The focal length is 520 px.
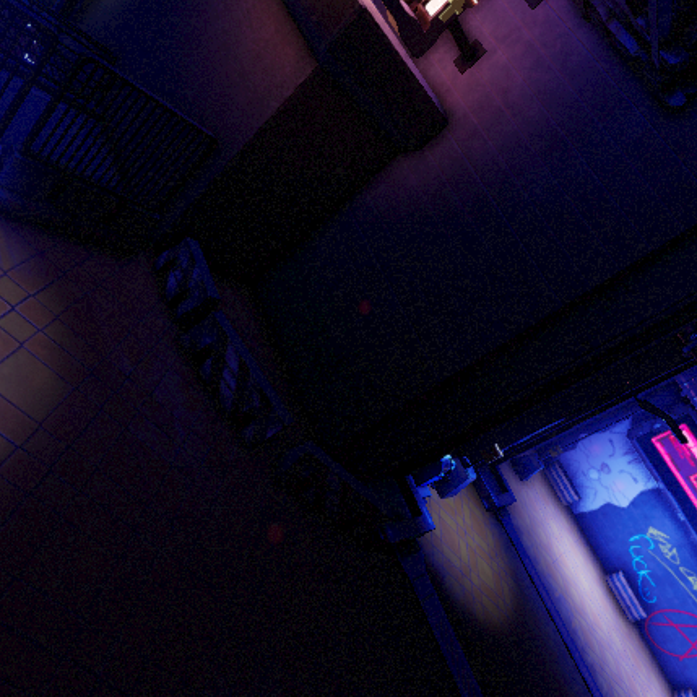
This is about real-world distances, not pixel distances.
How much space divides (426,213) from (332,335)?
10.4 ft

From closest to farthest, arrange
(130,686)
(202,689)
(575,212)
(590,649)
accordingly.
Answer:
(130,686) < (202,689) < (575,212) < (590,649)

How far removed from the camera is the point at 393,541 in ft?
35.2

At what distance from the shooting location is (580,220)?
9.35 meters

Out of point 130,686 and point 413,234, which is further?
point 413,234

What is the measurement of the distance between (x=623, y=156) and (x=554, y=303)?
2.55 m

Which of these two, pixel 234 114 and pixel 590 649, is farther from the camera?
pixel 590 649

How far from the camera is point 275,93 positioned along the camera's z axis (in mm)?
9440

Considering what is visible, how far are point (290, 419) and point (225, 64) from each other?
6750mm

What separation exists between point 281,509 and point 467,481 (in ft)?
24.7

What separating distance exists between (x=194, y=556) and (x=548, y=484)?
23.4 meters

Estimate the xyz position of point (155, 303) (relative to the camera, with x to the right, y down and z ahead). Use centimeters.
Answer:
(-365, -80, 979)

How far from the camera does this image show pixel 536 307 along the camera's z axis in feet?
31.1

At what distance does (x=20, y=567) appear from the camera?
5250 mm

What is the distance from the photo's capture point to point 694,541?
24.0 m

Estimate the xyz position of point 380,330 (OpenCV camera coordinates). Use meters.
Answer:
(0.66, -0.30, 11.05)

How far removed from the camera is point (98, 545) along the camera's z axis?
6.08 m

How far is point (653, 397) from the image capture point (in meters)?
26.5

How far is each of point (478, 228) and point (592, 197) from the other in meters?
1.94

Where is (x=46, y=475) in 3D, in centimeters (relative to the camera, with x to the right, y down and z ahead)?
(-372, 158, 611)

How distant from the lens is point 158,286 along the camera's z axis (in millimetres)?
10160

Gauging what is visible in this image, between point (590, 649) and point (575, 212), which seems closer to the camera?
point (575, 212)

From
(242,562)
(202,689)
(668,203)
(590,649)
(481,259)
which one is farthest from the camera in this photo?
(590,649)
